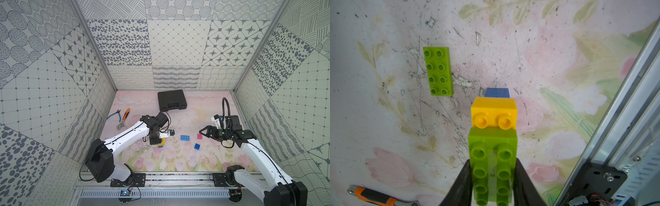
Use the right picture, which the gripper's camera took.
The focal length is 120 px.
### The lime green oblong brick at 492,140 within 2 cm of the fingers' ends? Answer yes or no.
no

